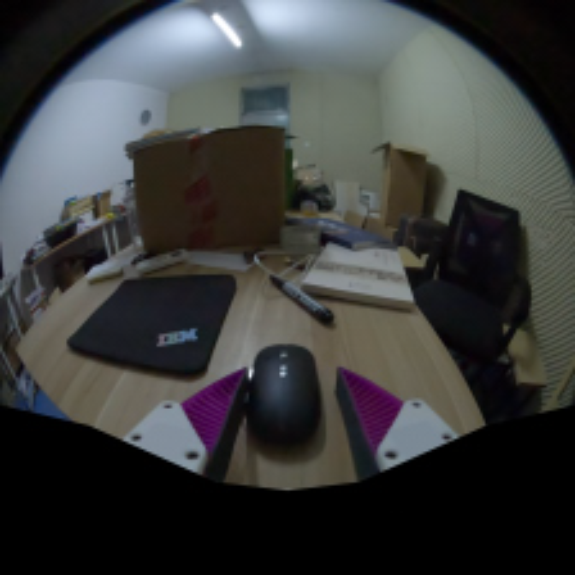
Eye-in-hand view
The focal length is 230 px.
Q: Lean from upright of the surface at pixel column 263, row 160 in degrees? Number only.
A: 0
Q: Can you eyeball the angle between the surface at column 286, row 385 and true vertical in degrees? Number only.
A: 82
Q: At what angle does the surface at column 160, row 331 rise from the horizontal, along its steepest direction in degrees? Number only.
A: 0
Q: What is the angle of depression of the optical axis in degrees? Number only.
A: 28
